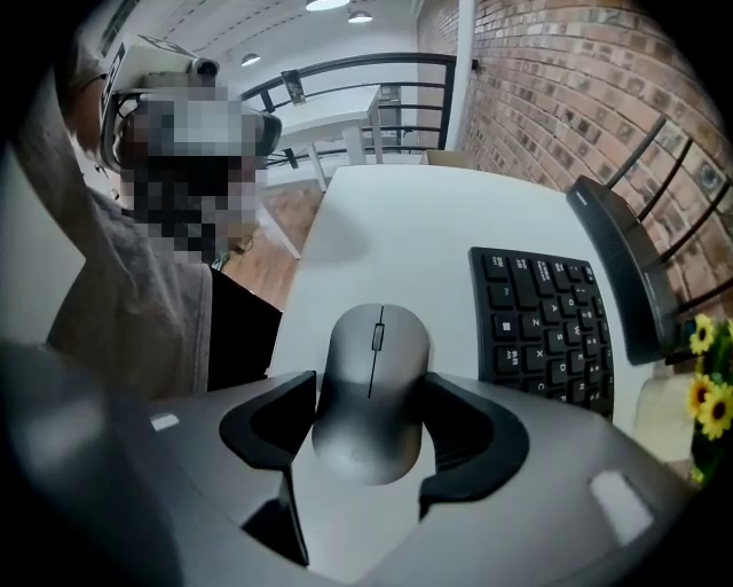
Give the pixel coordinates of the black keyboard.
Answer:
(549, 327)

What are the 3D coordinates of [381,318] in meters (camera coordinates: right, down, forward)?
(0.008, 0.017, 0.100)

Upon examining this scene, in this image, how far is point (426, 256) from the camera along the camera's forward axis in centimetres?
13.5

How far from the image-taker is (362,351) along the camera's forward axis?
9.1 centimetres

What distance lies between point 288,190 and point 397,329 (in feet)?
6.143

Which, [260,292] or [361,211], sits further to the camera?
[260,292]

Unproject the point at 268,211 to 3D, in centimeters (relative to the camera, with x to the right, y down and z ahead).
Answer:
(-47.8, -37.2, 72.1)

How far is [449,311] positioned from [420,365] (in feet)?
0.149

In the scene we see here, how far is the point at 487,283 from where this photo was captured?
0.097 meters

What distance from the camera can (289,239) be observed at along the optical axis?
0.919 meters

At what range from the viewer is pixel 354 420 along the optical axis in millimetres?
75

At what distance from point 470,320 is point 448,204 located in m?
0.119

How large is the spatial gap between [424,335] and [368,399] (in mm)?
49

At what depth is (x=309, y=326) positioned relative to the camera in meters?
0.123

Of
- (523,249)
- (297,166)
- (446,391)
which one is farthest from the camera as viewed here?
(297,166)

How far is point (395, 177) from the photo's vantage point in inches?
7.29

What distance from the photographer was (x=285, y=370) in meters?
0.111

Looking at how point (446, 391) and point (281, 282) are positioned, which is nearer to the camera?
point (446, 391)

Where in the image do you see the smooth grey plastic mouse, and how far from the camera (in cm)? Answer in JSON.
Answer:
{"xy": [372, 384], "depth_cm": 8.2}
